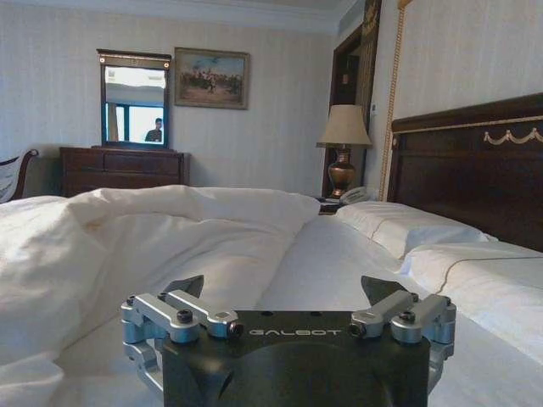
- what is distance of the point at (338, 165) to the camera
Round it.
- 9 feet
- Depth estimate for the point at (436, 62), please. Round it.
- 6 feet
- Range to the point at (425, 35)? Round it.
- 6 feet
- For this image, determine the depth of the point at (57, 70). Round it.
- 11 feet
